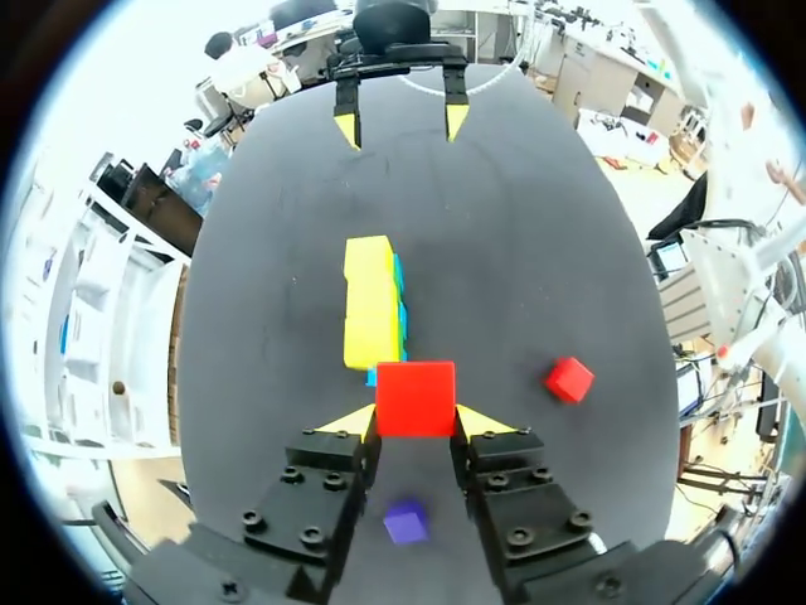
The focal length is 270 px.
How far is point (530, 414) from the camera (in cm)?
22.1
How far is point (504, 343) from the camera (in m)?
0.244
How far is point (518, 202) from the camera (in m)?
0.292
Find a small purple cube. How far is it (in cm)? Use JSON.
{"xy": [404, 522], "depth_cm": 17.4}
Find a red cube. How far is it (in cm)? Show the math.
Location: (416, 391)
Endpoints: (377, 399), (454, 399)
Size in pixels = 454 - 377 = 77 px
Physical size: about 3.0 cm
Distance from the camera = focal length * physical size / size in pixels = 270 * 3.0 / 77 = 10.5 cm
